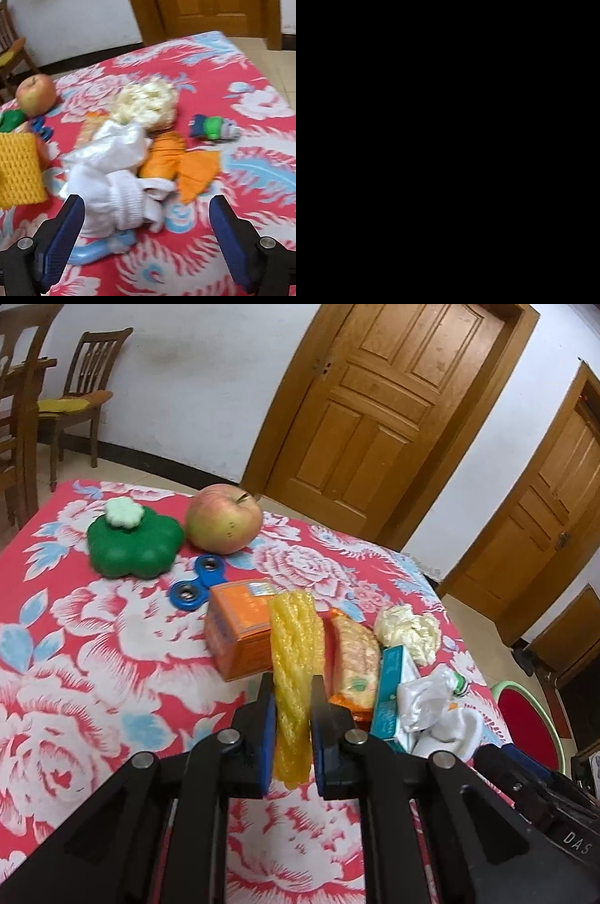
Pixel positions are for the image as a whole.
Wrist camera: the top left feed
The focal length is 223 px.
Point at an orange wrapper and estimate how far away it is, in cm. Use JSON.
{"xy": [178, 164], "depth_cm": 18.6}
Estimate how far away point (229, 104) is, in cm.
23.9
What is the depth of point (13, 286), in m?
0.05
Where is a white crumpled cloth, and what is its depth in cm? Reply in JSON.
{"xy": [117, 182], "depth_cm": 13.8}
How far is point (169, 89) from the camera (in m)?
0.22
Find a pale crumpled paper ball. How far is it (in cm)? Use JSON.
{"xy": [146, 101], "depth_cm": 21.6}
